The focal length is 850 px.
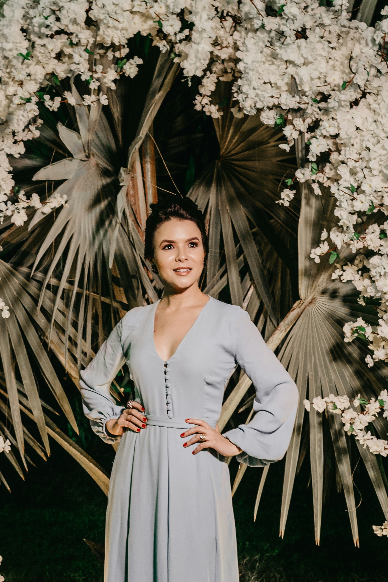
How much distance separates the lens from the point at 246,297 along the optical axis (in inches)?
160

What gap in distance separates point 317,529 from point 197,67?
191 cm

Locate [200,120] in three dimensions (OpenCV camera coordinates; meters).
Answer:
(0.04, -0.90, 4.51)

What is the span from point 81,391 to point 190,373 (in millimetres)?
566

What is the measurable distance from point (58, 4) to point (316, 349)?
5.85 ft

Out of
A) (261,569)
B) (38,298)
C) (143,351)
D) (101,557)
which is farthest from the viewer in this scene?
(261,569)

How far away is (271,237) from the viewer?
3.95 meters

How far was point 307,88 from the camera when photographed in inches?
126

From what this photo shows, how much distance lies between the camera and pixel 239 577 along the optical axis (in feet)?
17.3

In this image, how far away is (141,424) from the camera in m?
3.18

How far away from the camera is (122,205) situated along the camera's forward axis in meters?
3.61

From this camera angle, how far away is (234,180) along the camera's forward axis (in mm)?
4128

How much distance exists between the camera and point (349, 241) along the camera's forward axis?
3336 mm

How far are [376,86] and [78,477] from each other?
7.71 meters

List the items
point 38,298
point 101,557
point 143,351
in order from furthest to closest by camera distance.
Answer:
point 101,557
point 38,298
point 143,351

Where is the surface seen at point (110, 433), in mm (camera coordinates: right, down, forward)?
(-335, 576, 3428)

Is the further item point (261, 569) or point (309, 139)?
point (261, 569)

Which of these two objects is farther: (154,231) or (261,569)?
(261,569)

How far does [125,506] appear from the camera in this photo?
3.16 m

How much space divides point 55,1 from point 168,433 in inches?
64.3

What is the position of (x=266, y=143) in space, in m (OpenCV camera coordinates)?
(0.33, -0.68, 4.00)

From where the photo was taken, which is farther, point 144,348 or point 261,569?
point 261,569

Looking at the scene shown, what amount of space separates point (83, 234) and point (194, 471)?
4.02ft
